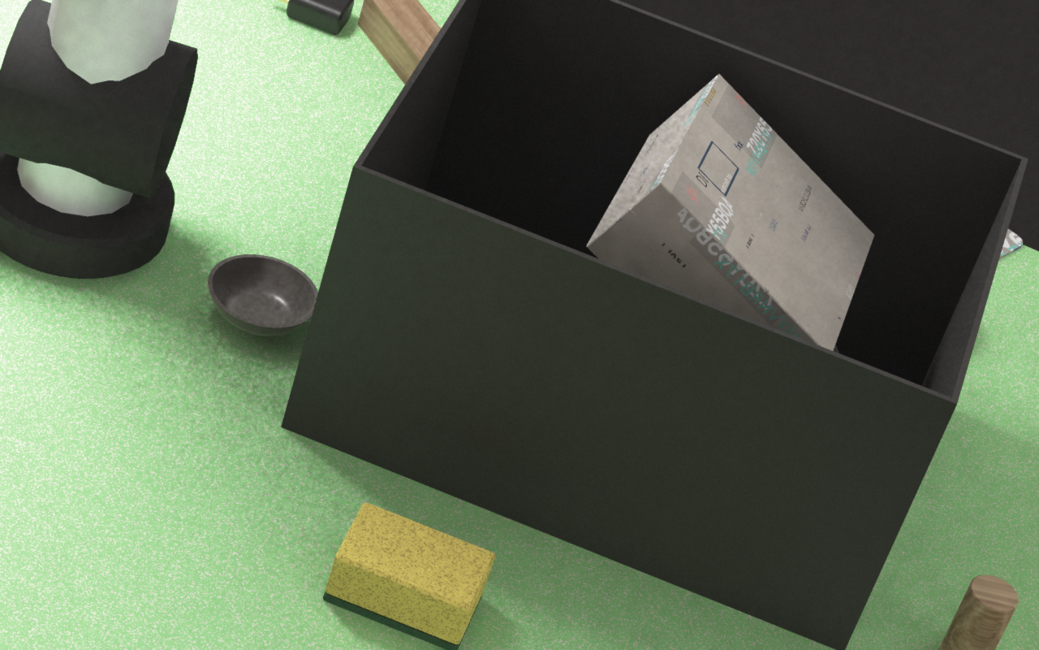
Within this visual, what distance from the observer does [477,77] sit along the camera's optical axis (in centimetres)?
218.5

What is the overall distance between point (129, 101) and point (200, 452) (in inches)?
9.46

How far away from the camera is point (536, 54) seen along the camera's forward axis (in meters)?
2.161

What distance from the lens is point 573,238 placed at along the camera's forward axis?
2.239 meters

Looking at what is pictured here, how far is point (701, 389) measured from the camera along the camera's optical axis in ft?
6.269

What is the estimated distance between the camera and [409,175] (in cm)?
213.5

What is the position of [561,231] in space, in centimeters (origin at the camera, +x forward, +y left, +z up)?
(223.8, -3.1, 6.9)

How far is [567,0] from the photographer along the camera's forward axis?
2129mm

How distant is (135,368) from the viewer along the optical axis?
2.033 m

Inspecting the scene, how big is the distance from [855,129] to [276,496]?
0.487 meters

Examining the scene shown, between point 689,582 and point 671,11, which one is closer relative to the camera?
point 689,582

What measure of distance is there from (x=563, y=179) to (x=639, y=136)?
7.2 centimetres

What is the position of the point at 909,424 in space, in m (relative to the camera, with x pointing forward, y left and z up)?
(1.881, -0.241, -0.061)

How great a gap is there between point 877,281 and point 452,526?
1.285 feet

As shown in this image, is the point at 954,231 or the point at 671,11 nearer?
the point at 954,231

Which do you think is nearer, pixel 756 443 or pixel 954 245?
pixel 756 443

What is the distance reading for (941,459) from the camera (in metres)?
2.181
